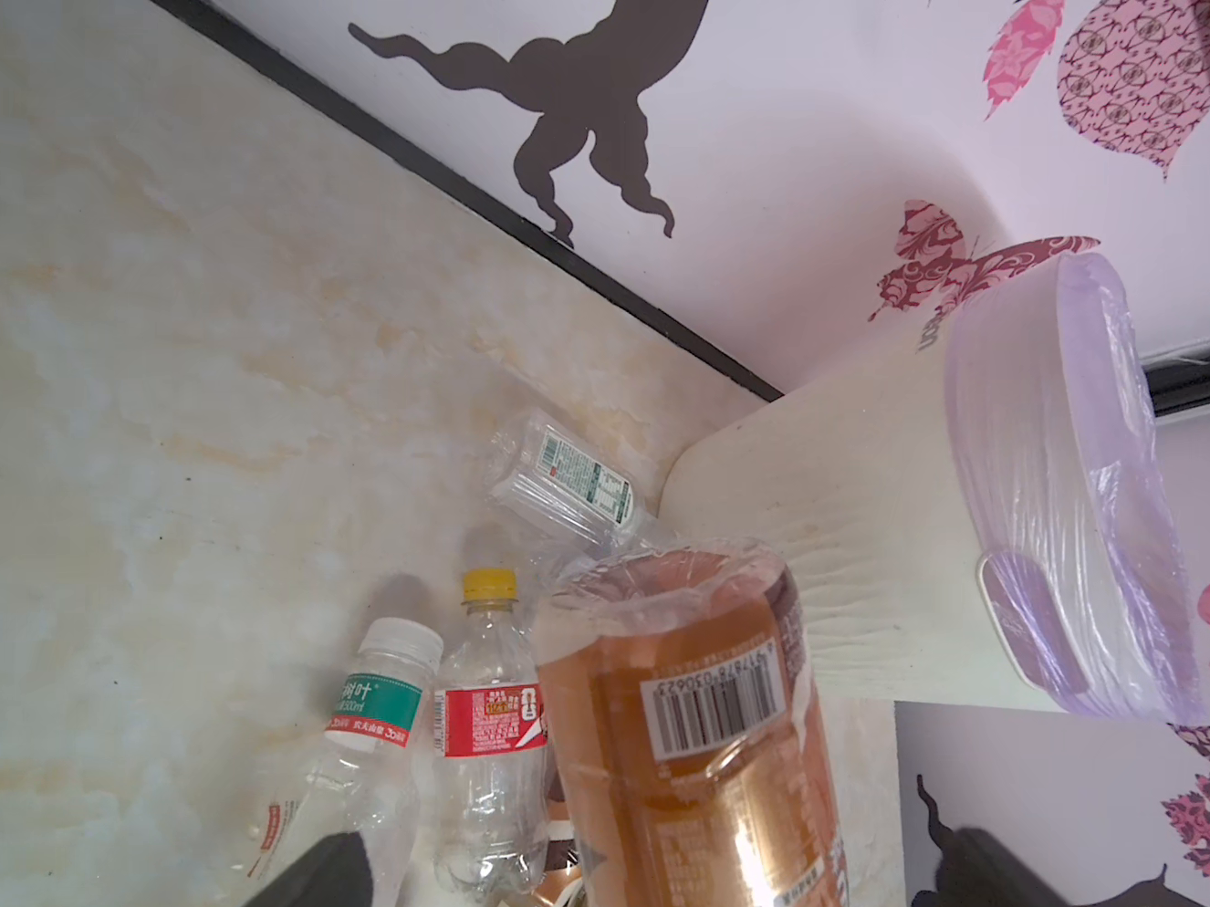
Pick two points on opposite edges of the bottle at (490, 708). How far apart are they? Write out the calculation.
True size ≈ 17.6 cm
Endpoints: (489, 568), (493, 891)
Apparent size = √((493 - 489)² + (891 - 568)²) = 323 px
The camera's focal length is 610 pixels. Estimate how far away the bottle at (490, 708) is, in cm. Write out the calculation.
Depth = focal length × true size / apparent size = 610 × 17.6 / 323 = 33.2 cm
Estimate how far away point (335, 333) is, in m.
0.356
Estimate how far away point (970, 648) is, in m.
0.338
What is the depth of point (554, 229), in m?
0.506
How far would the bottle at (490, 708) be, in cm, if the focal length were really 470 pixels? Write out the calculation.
Depth = focal length × true size / apparent size = 470 × 17.6 / 323 = 25.6 cm
